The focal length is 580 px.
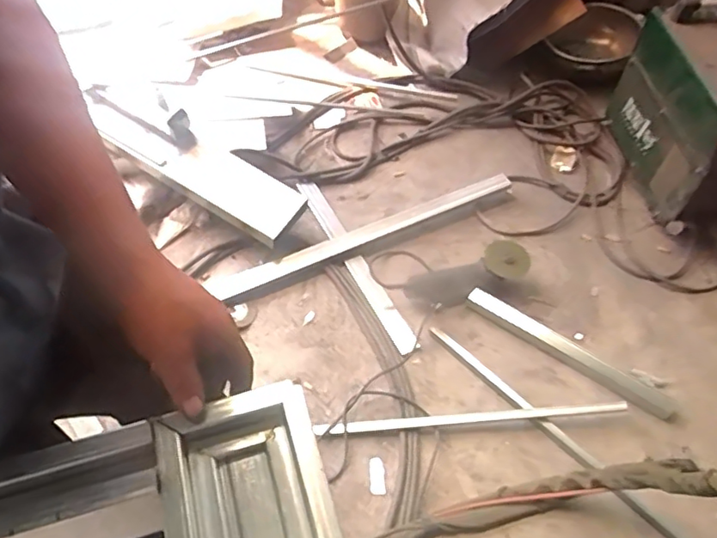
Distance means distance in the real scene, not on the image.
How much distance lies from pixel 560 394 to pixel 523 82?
1083 millimetres

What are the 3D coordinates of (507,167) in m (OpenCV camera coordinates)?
(0.469, -0.320, 1.815)

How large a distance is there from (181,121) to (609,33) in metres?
1.562

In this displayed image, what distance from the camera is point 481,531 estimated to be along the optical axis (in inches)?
45.03

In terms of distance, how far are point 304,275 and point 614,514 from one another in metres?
0.885

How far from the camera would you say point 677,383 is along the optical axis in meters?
1.360

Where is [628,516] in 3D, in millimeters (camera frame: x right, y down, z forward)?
(550, 504, 1174)

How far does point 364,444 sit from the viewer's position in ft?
4.073

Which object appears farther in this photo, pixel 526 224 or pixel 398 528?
pixel 526 224

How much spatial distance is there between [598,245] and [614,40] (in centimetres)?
92.4

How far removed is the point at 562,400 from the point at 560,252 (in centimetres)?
45.0

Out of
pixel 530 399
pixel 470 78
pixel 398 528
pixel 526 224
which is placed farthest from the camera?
pixel 470 78

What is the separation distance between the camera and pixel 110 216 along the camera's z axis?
41.4 cm

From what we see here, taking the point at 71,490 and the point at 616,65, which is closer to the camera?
the point at 71,490

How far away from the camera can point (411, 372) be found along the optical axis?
134.4 centimetres

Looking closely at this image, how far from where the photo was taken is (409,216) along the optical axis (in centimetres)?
165.7

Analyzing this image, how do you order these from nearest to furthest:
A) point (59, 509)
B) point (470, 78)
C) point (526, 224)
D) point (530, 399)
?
point (59, 509)
point (530, 399)
point (526, 224)
point (470, 78)

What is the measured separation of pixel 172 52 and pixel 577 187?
152.6 centimetres

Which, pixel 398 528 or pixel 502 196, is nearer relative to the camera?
pixel 398 528

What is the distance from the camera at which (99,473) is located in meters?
0.428

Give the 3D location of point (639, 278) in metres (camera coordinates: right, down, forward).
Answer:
(0.756, 0.024, 1.554)

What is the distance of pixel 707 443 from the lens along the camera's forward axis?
130.6cm

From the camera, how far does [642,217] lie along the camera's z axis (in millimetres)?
1648
